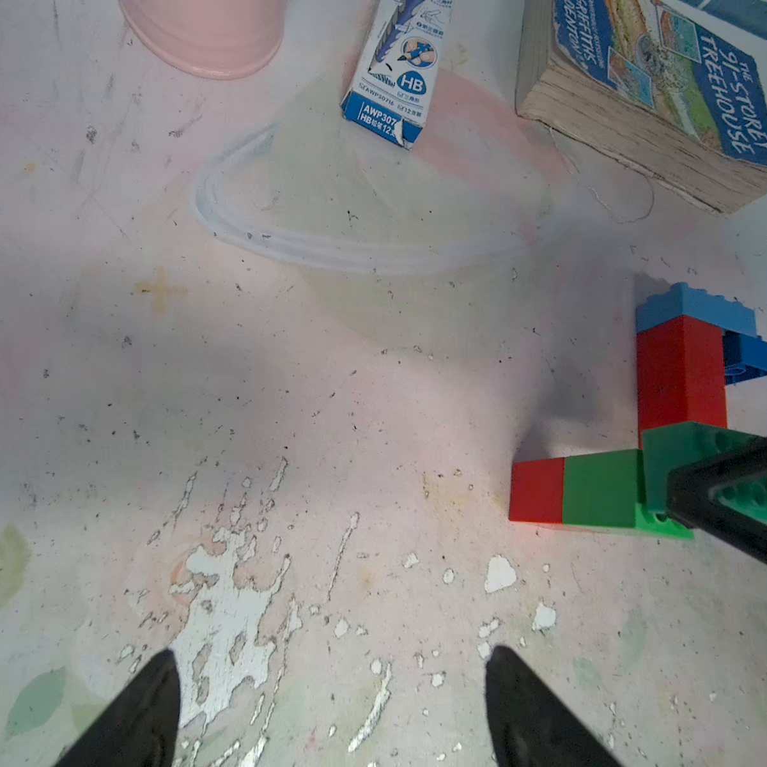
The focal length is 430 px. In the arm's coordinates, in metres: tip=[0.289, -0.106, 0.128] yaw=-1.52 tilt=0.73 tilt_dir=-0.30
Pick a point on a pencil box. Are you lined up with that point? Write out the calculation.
Pencil box: pixel (390, 80)
Going straight down, the gripper lands at: (261, 574)
Gap right in the picture: about 0.067 m
Gap up in the picture: about 0.266 m
Picture right, in the arm's axes = (cos(yaw), sin(yaw)) = (cos(-1.52), sin(-1.52)) = (0.051, -0.999)
Picture up, in the arm's axes = (-sin(yaw), cos(yaw)) = (0.999, 0.051)
Move = gap right * picture right + gap up * picture up = 0.067 * (0.051, -0.999) + 0.266 * (0.999, 0.051) = (0.269, -0.053) m
New position = tip + move = (0.289, -0.106) + (0.269, -0.053) = (0.558, -0.159) m
Distance to move = sqrt(0.269^2 + (-0.053)^2) = 0.274 m
Lined up (within 0.02 m)? 0.274 >= 0.02, so no
